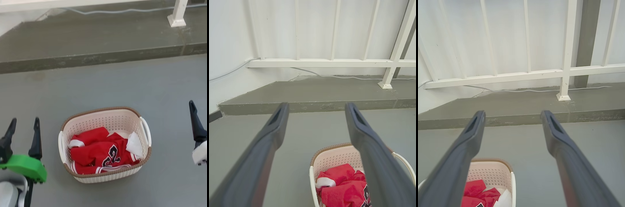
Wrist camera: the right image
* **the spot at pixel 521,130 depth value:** 80.8 centimeters
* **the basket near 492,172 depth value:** 51.0 centimeters
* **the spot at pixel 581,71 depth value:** 82.1 centimeters
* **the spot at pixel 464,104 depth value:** 96.7 centimeters
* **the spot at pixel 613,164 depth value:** 59.9 centimeters
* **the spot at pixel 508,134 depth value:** 78.7 centimeters
